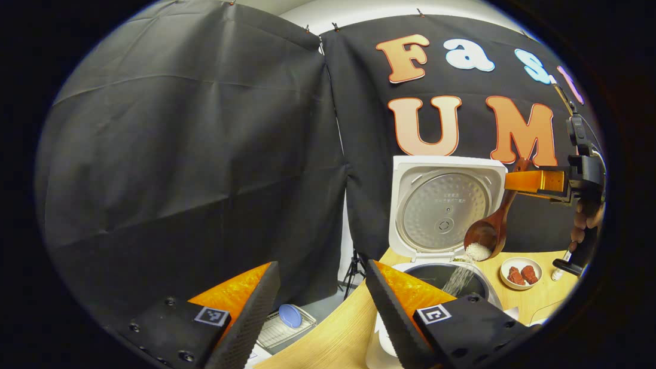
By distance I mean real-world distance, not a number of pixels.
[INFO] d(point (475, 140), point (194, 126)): 984 mm
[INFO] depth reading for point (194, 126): 406 mm
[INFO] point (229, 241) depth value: 522 mm
